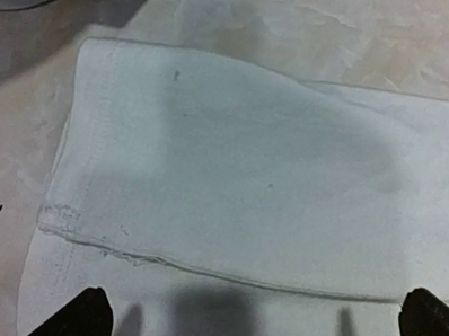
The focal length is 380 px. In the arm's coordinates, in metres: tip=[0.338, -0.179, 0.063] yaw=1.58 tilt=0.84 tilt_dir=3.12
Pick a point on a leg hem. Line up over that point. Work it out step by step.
Leg hem: pixel (82, 140)
Where the gripper would land: (250, 300)
Error right in the image ≈ -0.083 m
Error up in the image ≈ 0.070 m
Image right, in the arm's axes = (cos(yaw), sin(yaw)) = (cos(1.58), sin(1.58)) = (-0.009, 1.000)
Image up, in the arm's axes = (-sin(yaw), cos(yaw)) = (-1.000, -0.009)
Move = error right × image right + error up × image up = -0.083 × (-0.009, 1.000) + 0.070 × (-1.000, -0.009) = (-0.069, -0.084) m
Target = tip + move = (0.338, -0.179) + (-0.069, -0.084) = (0.269, -0.263) m
Distance to move = √((-0.069)² + (-0.084)²) = 0.109 m
Lined up before the move (within 0.02 m)? 0.109 ≥ 0.02, so no
